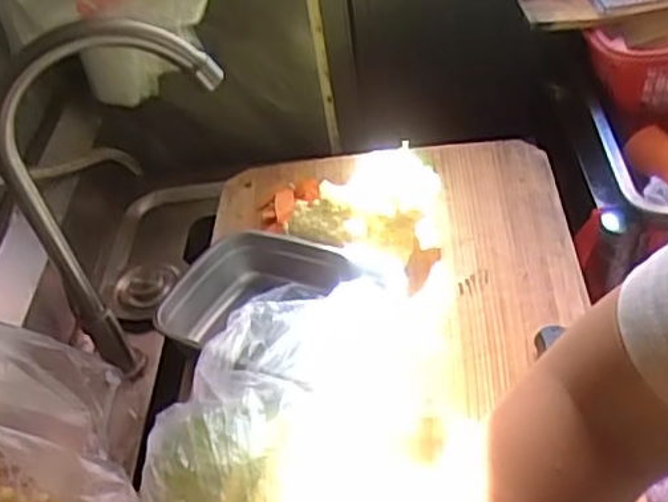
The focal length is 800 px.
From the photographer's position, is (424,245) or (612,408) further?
(424,245)

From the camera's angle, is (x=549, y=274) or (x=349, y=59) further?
(x=349, y=59)

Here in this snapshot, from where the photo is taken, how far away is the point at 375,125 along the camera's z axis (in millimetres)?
1061

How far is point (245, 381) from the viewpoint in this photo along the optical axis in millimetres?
538

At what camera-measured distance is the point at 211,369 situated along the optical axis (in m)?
0.55

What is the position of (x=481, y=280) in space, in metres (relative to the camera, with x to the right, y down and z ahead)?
(0.127, 0.026, 0.683)

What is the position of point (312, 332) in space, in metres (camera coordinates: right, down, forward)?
(-0.015, 0.059, 0.580)

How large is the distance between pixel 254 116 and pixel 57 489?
53.3cm

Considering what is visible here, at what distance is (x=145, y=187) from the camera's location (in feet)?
3.01

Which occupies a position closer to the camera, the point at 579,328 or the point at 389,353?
the point at 579,328

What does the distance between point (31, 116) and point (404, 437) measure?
486 mm

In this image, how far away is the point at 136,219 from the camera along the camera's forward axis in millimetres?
871

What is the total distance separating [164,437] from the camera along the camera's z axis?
0.50m

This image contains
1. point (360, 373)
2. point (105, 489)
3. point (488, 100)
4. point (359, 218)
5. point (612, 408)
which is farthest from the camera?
point (488, 100)

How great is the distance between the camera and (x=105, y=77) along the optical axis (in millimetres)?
818

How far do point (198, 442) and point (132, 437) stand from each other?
169mm

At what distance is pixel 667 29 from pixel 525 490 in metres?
0.66

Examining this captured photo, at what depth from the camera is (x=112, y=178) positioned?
2.839 feet

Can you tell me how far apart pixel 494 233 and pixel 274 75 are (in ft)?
1.02

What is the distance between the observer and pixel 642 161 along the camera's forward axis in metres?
0.77

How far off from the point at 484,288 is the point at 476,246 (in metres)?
0.05

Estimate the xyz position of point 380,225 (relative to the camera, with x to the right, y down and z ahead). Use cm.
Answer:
(3.9, -2.2, 66.7)

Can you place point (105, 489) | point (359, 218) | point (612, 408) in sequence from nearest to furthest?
1. point (612, 408)
2. point (105, 489)
3. point (359, 218)
